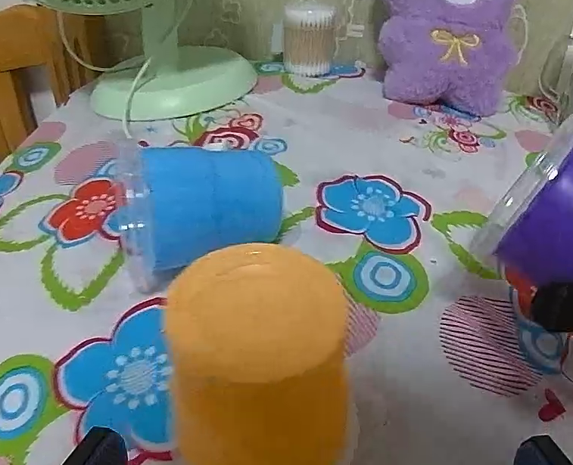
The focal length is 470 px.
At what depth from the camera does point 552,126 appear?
42.2 cm

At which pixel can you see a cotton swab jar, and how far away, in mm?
[309, 38], 463 mm

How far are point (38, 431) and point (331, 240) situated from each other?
18.9cm

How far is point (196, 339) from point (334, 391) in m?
0.04

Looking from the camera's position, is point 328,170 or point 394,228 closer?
point 394,228

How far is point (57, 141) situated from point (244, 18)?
0.26m

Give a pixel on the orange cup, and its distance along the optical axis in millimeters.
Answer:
(256,376), 112 millimeters

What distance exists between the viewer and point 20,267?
25.8cm

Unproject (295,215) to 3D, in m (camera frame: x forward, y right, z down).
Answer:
(0.291, 0.006, -0.010)

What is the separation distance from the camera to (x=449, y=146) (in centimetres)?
37.1

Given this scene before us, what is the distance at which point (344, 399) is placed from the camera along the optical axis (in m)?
0.15

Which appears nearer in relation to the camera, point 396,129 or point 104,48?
point 396,129

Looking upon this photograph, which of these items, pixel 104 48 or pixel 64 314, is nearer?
pixel 64 314

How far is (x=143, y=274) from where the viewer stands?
0.23 m

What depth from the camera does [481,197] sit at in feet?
1.02

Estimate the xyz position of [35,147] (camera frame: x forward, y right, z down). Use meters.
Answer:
(0.378, -0.229, -0.084)

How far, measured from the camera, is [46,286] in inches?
9.61

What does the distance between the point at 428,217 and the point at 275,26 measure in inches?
12.56

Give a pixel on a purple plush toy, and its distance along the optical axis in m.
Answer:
(446, 21), 0.381 m

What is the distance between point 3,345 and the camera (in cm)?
21.1

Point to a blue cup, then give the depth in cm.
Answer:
[200,218], 21.8 cm
